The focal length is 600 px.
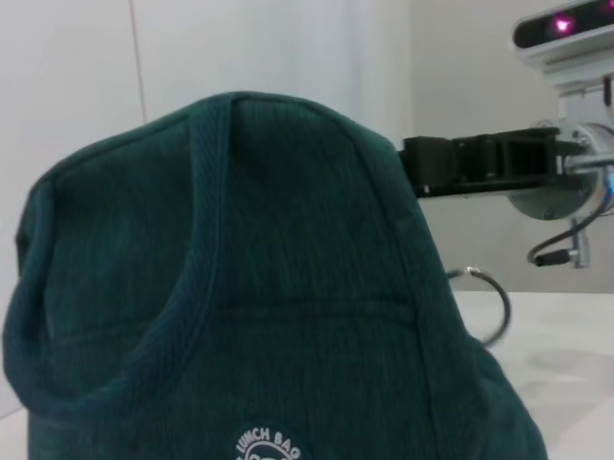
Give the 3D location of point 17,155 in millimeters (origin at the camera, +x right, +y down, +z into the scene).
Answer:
(-226, -58, 473)

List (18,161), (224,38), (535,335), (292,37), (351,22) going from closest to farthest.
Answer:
(18,161) < (535,335) < (224,38) < (292,37) < (351,22)

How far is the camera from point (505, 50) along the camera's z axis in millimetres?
1535

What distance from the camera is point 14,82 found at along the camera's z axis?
1.548 feet

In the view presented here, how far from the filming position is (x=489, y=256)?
161.0 cm

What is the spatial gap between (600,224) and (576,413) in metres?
1.256

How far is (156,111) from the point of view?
0.628m

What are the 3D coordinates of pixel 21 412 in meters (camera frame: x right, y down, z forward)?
(-0.223, 0.143, 0.473)

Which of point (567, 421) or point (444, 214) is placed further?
point (444, 214)

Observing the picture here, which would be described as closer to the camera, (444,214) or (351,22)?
(351,22)

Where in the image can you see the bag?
(238, 287)

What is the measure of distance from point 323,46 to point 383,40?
37.1cm

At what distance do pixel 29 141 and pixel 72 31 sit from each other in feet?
0.369

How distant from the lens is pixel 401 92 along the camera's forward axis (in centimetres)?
151.6

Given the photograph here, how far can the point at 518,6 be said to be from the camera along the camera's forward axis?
1.513 metres

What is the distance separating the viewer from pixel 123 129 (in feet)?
1.908

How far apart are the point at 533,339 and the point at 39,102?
0.471 m

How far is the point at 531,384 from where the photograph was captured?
0.448 m
